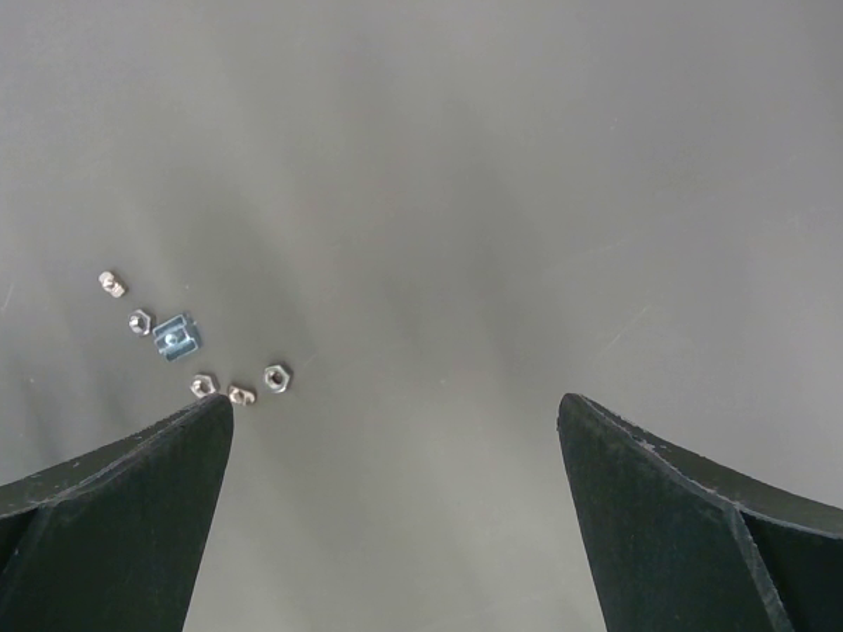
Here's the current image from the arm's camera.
If a laser dot intended for the small nut at <277, 375> fell on the hex nut at <141, 319>, would the dot be off to the left or right of where it should be?
Left.
Which half of the frame is the better place to drop a tool that must not touch the hex nut at <141, 319>, left or right?
Right.
Which side border of the image, right or left, has less space between it and the small nut at <277, 375>?
Left.
